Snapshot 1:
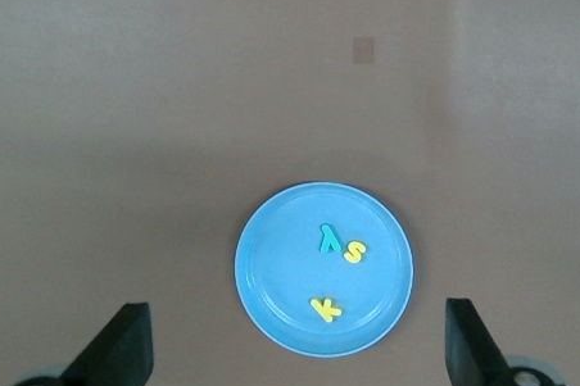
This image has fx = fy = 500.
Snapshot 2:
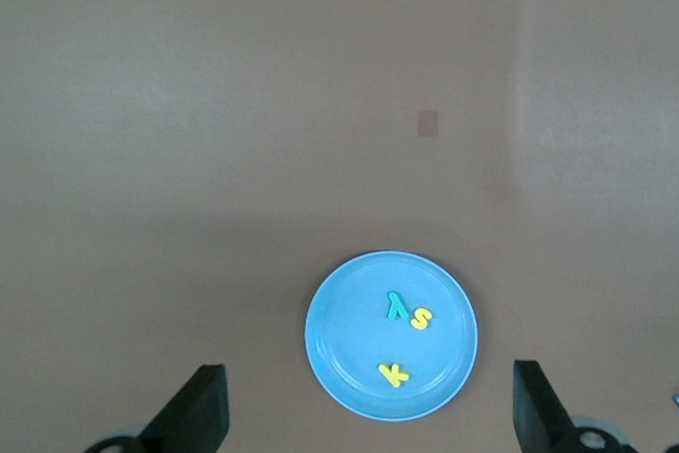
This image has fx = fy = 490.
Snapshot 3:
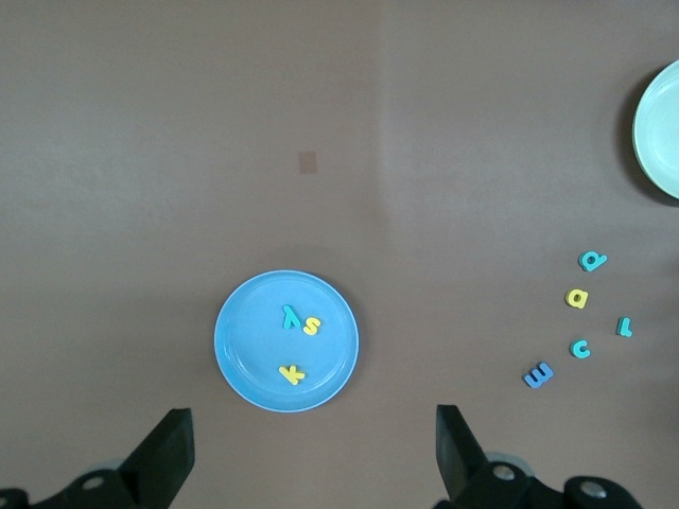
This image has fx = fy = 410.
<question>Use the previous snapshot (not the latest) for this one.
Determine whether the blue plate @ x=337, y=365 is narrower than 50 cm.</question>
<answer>yes</answer>
